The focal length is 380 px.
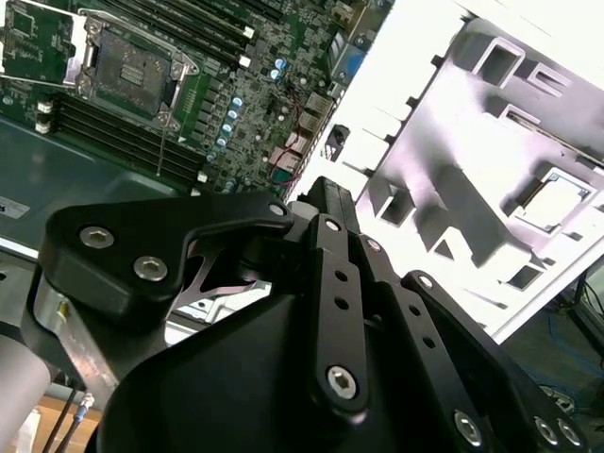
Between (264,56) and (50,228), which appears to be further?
(264,56)

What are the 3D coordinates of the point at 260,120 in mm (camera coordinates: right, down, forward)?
(-37, -94, 339)

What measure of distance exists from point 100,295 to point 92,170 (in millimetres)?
320

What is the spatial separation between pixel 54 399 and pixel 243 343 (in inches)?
28.25

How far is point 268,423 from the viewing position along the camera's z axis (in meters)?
0.06

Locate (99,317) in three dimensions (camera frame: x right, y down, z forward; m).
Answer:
(-0.040, 0.019, 0.074)

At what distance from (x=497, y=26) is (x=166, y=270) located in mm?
343

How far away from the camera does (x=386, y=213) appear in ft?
1.23

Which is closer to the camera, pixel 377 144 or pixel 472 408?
pixel 472 408

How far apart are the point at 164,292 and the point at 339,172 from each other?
12.80 inches

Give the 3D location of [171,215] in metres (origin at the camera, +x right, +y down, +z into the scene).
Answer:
(-0.032, -0.002, 0.093)

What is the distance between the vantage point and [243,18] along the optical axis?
0.30m

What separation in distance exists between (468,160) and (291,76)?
192 mm

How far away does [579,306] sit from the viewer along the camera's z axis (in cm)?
111.1

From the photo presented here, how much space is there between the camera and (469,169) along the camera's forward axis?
14.66 inches

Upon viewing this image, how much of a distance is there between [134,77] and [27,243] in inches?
6.38

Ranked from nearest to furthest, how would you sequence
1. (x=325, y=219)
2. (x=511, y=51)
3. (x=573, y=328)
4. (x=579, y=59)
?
(x=325, y=219) < (x=511, y=51) < (x=579, y=59) < (x=573, y=328)

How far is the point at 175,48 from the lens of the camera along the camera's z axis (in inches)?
12.14

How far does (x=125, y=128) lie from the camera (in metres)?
0.34

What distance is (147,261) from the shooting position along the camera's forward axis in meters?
0.08

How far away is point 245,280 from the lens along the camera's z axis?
0.11 metres

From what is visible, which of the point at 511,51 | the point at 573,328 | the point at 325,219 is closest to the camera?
the point at 325,219
